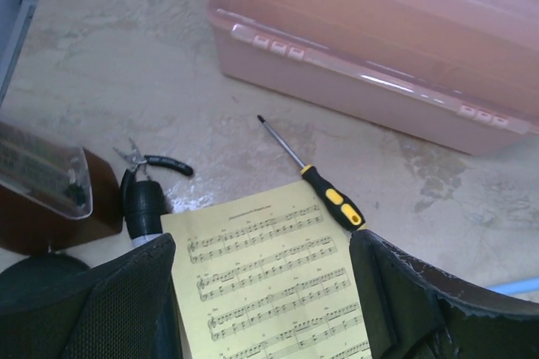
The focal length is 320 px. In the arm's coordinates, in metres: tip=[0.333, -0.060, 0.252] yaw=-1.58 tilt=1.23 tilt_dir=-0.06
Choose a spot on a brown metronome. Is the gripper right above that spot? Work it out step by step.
Brown metronome: at (42, 194)
Spot straight below the gripper: (245, 284)
Error right in the picture ~ -0.166 m
Error up in the picture ~ 0.053 m
Picture right, in the arm's axes = (cos(yaw), sin(yaw)) = (cos(-1.58), sin(-1.58)) = (-0.009, -1.000)
Picture up, in the arm's axes = (-sin(yaw), cos(yaw)) = (1.000, -0.009)
Move = error right * picture right + error up * picture up = -0.166 * (-0.009, -1.000) + 0.053 * (1.000, -0.009) = (0.054, 0.166) m
Goal = tip + move = (0.333, -0.060) + (0.054, 0.166) = (0.387, 0.106) m
Distance to move = sqrt(0.054**2 + 0.166**2) = 0.175 m
Lined up (within 0.02 m)? 0.175 >= 0.02, so no
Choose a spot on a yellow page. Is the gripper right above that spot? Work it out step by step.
Yellow page: at (266, 293)
Spot straight below the gripper: (245, 284)
Error right in the picture ~ 0.024 m
Error up in the picture ~ -0.010 m
Picture right, in the arm's axes = (cos(yaw), sin(yaw)) = (cos(-1.58), sin(-1.58)) = (-0.009, -1.000)
Picture up, in the arm's axes = (-sin(yaw), cos(yaw)) = (1.000, -0.009)
Move = error right * picture right + error up * picture up = 0.024 * (-0.009, -1.000) + (-0.010) * (1.000, -0.009) = (-0.010, -0.024) m
Goal = tip + move = (0.333, -0.060) + (-0.010, -0.024) = (0.323, -0.084) m
Distance to move = sqrt((-0.010)**2 + (-0.024)**2) = 0.026 m
Lined up (within 0.02 m)? 0.026 >= 0.02, so no
